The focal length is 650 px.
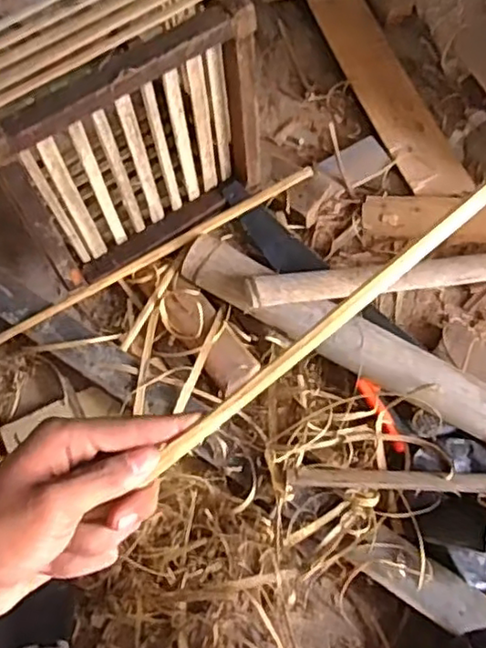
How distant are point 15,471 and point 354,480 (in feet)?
1.65

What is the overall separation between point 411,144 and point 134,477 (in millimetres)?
777

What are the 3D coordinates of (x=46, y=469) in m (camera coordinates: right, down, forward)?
(-0.102, 0.075, 0.334)

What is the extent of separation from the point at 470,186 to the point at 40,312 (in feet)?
2.07

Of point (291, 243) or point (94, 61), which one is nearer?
point (94, 61)

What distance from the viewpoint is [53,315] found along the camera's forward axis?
2.694ft

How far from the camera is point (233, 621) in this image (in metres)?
0.75

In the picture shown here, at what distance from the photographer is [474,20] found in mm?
1019

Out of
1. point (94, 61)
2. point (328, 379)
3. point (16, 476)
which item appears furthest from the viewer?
point (328, 379)

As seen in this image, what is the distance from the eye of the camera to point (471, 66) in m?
1.02

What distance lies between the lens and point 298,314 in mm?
804

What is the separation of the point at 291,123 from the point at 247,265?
0.948ft

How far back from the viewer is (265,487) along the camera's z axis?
74.3cm

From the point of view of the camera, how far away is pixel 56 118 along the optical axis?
59.8cm

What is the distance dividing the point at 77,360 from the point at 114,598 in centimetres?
28.1

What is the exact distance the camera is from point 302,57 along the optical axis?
3.415 ft

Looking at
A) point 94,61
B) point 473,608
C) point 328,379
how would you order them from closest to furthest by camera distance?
1. point 94,61
2. point 473,608
3. point 328,379

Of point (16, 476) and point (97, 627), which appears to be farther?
point (97, 627)

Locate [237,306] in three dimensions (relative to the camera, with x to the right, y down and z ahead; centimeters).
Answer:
(-0.8, -2.3, 83.4)

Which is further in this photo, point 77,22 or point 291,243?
point 291,243

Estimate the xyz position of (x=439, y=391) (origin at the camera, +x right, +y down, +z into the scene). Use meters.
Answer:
(0.233, 0.079, 0.773)

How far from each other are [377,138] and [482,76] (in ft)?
0.70

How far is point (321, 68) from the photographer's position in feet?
3.38
